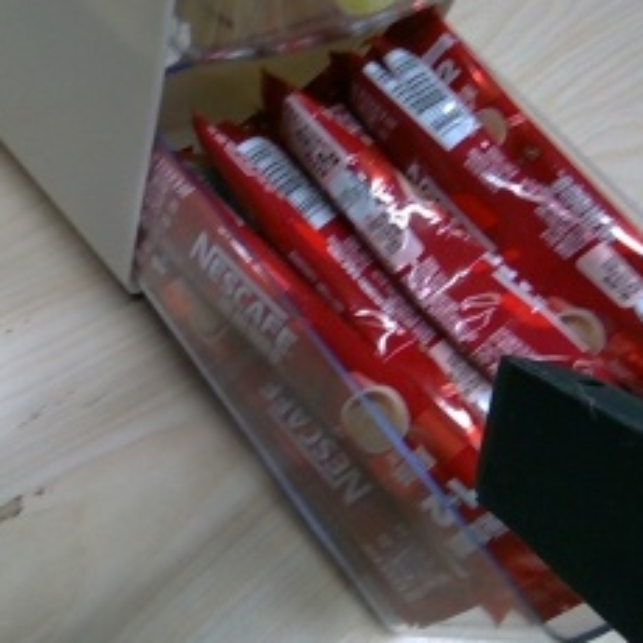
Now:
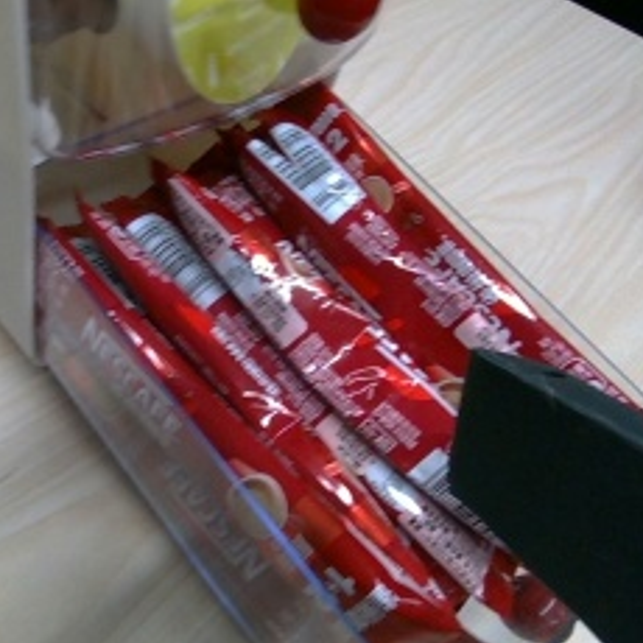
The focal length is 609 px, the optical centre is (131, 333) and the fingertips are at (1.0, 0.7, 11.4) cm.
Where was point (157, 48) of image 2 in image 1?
out of view
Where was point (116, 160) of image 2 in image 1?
[232, 76]
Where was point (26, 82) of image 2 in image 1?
out of view
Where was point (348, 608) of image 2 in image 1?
[470, 521]
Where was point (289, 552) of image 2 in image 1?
[410, 462]
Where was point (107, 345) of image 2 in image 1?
[219, 260]
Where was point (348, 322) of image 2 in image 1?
[465, 248]
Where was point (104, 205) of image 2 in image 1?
[216, 125]
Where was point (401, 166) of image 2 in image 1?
[515, 99]
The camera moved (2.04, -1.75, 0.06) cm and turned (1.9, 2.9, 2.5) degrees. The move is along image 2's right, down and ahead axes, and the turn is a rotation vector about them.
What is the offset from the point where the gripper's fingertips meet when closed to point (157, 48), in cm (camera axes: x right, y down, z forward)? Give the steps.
Same point in image 1: out of view, so can't triangulate
Depth ≈ 13.3 cm
Right of the camera = (x - centre x) * depth / focal length = (157 - 131) * 13.3 / 609 = 0.6 cm
Down from the camera = (y - centre y) * depth / focal length = (48 - 333) * 13.3 / 609 = -6.2 cm
Offset = (right, down, depth) - fingertips = (0.6, -6.2, 13.3) - (1.0, 0.7, 11.4) = (-0.4, -6.9, 1.9) cm
Would closing now pinch that exact spot? no
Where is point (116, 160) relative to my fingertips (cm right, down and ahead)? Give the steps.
Same point in image 1: (232, 76)
Lens distortion: small
With the camera's turn undone = (232, 76) rotated by (-1.9, -2.9, -2.5) degrees = (189, 98)
Disparity in x = 189 - 116 = 73 px
Pixels from centre = 189 - 131 = 58 px
Depth = (focal length * move right - pixels from centre * move ahead) / disparity = (609 * 2.04 - 58 * 0.06) / 73 = (1242.36 - 3.48) / 73 = 1238.88 / 73 = 17.0 cm
Right of the camera = (x - centre x) * depth / focal length = (116 - 131) * 17.0 / 609 = -0.4 cm
Down from the camera = (y - centre y) * depth / focal length = (160 - 333) * 17.0 / 609 = -4.8 cm
Offset = (right, down, depth) - fingertips = (-0.4, -4.8, 17.0) - (1.0, 0.7, 11.4) = (-1.4, -5.5, 5.6) cm
Would closing now pinch that exact spot? no
